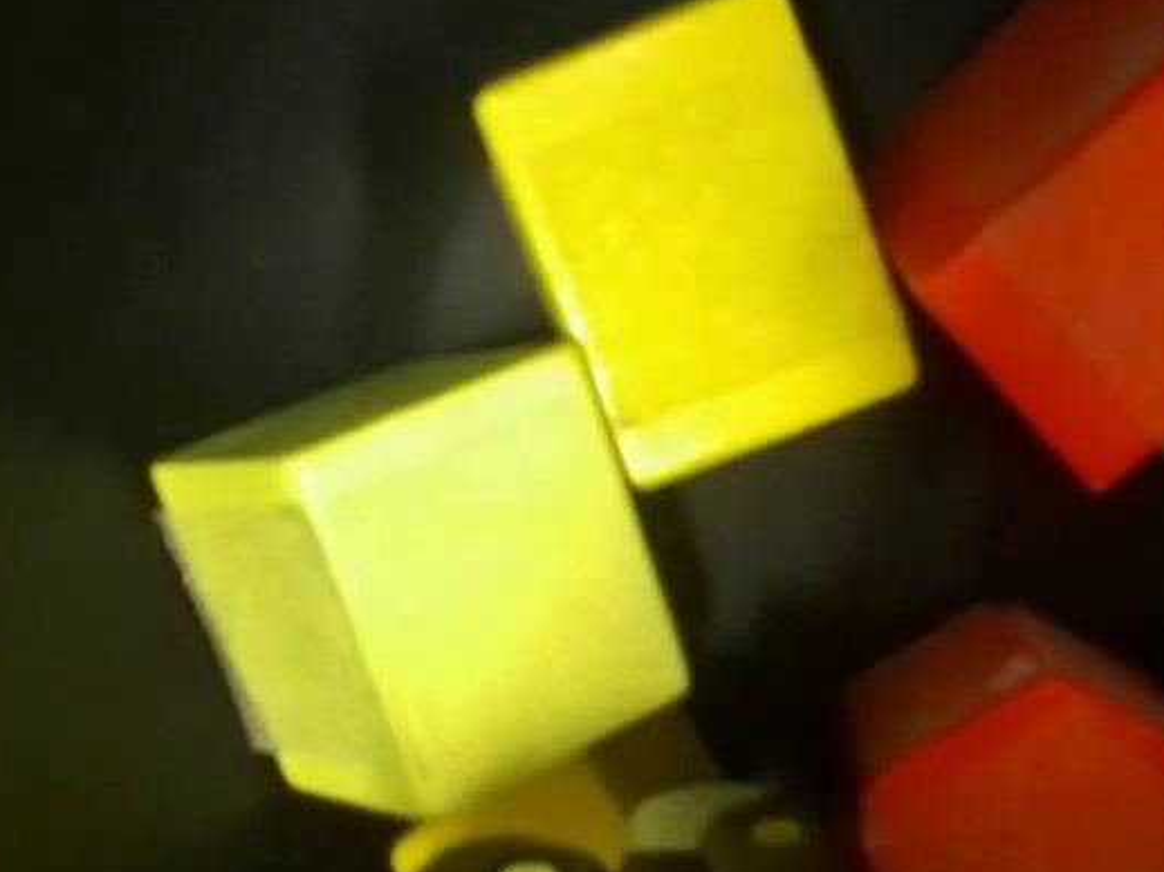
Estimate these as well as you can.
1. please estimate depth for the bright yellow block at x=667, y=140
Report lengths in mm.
146 millimetres
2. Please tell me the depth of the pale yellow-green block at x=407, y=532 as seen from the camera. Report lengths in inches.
6 inches
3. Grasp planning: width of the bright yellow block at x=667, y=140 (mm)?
30 millimetres
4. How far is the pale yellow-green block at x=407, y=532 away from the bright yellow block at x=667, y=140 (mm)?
42 millimetres
